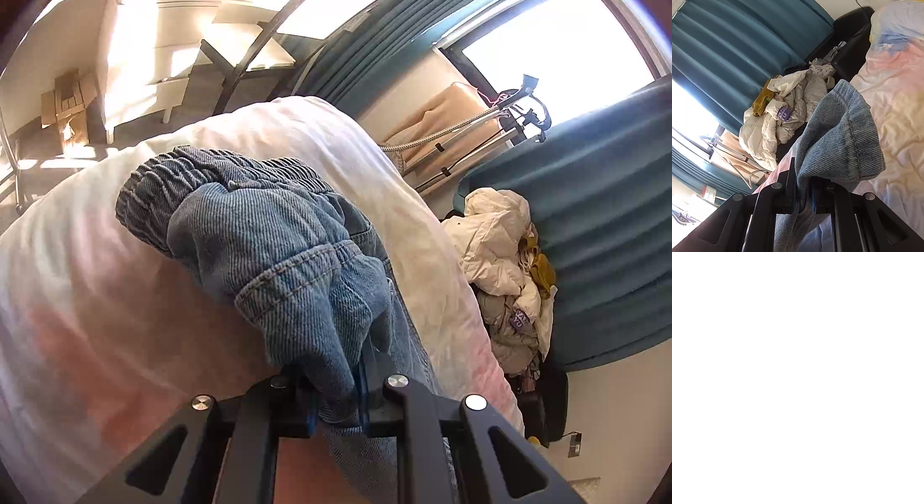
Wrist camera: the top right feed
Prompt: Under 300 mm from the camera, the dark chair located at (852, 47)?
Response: no

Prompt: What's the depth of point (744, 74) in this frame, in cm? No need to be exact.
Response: 113 cm

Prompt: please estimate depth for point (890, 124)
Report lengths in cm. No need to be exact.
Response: 25 cm

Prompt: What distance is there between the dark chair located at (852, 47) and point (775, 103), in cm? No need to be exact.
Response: 61 cm

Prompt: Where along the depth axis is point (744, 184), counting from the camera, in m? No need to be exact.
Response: 1.61 m

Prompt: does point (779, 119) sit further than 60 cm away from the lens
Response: yes

